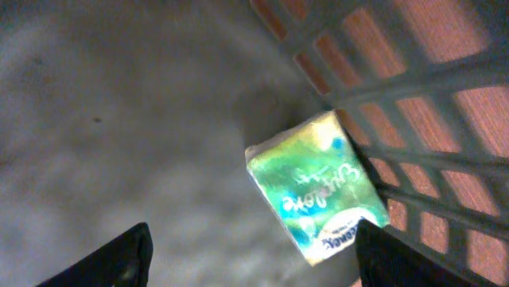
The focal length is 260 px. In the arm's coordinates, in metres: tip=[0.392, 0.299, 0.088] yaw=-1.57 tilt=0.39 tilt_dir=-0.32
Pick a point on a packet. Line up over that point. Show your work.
Packet: pixel (305, 167)
Going straight down, the gripper lands at: (240, 191)
Gap right in the picture ≈ 0.030 m
Gap up in the picture ≈ 0.019 m
Picture right, in the arm's axes = (cos(yaw), sin(yaw)) = (cos(-1.57), sin(-1.57)) = (0.001, -1.000)
Picture up, in the arm's axes = (-sin(yaw), cos(yaw)) = (1.000, 0.001)
Move = gap right × picture right + gap up × picture up = 0.030 × (0.001, -1.000) + 0.019 × (1.000, 0.001) = (0.019, -0.030) m
New position = tip + move = (0.392, 0.299) + (0.019, -0.030) = (0.411, 0.269) m
Length of the move = √(0.019² + (-0.030)²) = 0.036 m
Lined up before moving (within 0.02 m)? 0.036 ≥ 0.02, so no
